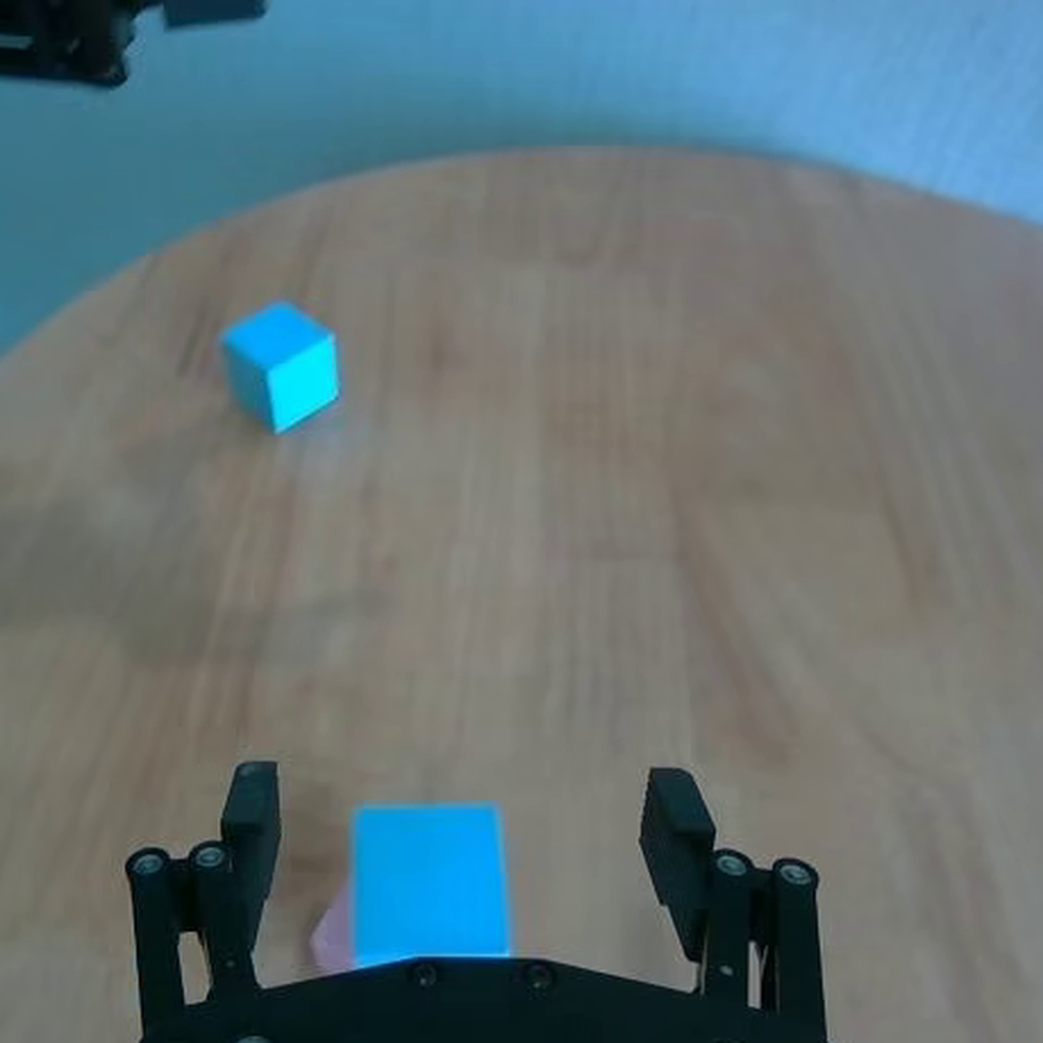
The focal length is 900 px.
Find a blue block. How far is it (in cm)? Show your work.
Pixel: (432, 885)
Opposite edges: (349, 886), (506, 883)
Apparent size = √((506 - 349)² + (886 - 883)²) = 157 px
True size ≈ 3.2 cm
Distance = focal length × true size / apparent size = 900 × 3.2 / 157 = 18.3 cm
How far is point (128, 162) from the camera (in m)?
0.805
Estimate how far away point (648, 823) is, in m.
0.173
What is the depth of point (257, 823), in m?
0.156
